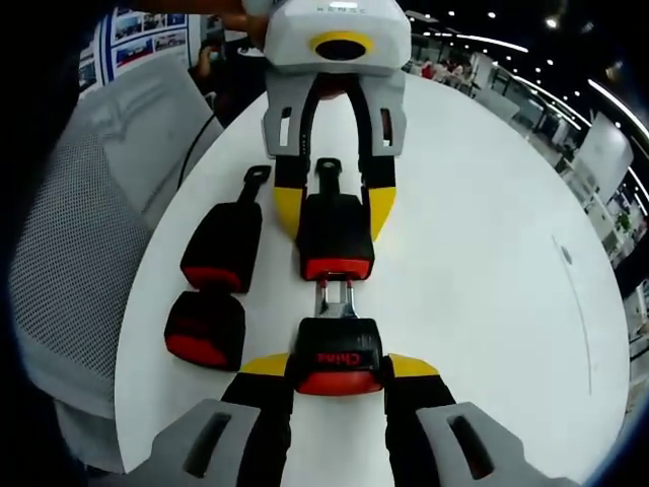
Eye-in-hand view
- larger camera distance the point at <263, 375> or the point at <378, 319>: point at <378, 319>
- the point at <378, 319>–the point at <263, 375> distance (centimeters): 10
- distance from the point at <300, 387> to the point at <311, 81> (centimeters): 18
